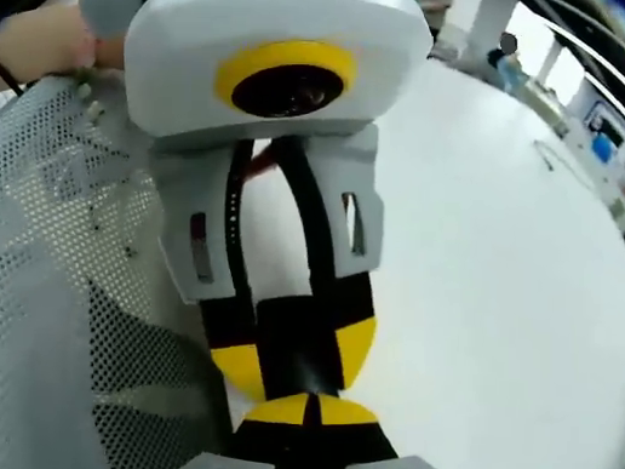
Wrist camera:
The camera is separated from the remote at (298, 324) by 12.9 cm.
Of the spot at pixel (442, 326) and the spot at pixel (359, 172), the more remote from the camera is the spot at pixel (442, 326).
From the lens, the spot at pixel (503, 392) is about 13.3 cm away.
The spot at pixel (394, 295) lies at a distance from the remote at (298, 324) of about 7.8 cm.
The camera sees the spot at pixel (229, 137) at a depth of 7.4 cm.
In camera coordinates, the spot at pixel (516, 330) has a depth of 16.3 cm.
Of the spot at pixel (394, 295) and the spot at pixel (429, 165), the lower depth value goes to the spot at pixel (394, 295).
